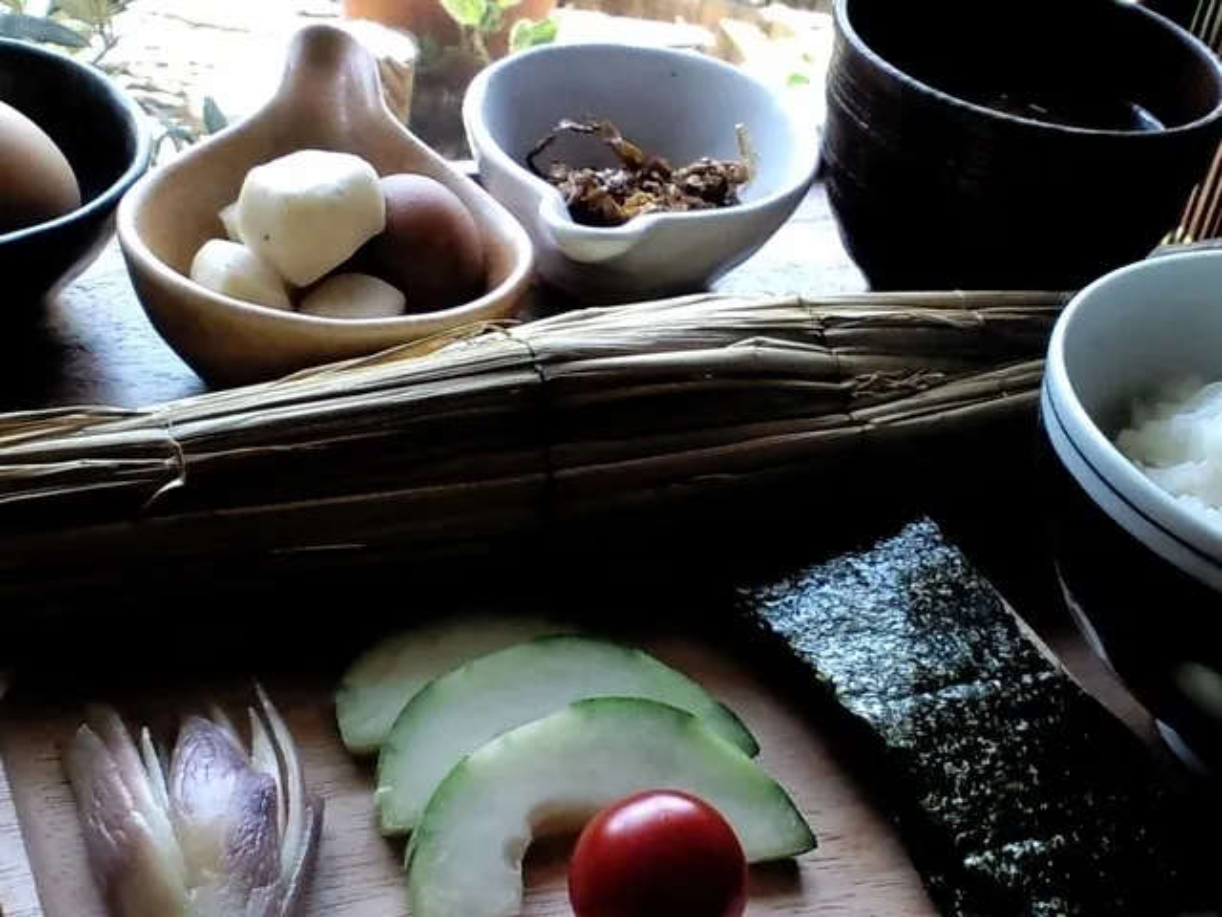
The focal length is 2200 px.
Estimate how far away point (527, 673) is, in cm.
56.6
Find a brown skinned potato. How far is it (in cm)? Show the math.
Position in the image: (426, 245)
Endpoints: (392, 176), (455, 304)
Apparent size = √((455 - 392)² + (304 - 176)²) = 143 px
True size ≈ 4.1 cm
Depth = focal length · true size / apparent size = 2200 · 4.1 / 143 = 63.1 cm
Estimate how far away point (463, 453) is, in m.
0.573
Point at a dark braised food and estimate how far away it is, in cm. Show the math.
Position in the image: (638, 178)
Endpoints: (527, 167), (749, 180)
Apparent size = √((749 - 527)² + (180 - 167)²) = 222 px
True size ≈ 6.8 cm
Depth = focal length · true size / apparent size = 2200 · 6.8 / 222 = 67.4 cm
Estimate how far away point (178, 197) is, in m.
0.634
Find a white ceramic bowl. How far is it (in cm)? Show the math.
Position in the image: (653, 123)
Endpoints: (466, 127), (806, 191)
Apparent size = √((806 - 466)² + (191 - 127)²) = 346 px
True size ≈ 11.0 cm
Depth = focal length · true size / apparent size = 2200 · 11.0 / 346 = 69.9 cm
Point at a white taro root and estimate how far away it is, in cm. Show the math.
Position in the image: (310, 213)
Endpoints: (239, 234), (380, 190)
Apparent size = √((380 - 239)² + (234 - 190)²) = 148 px
True size ≈ 4.1 cm
Depth = focal length · true size / apparent size = 2200 · 4.1 / 148 = 60.9 cm
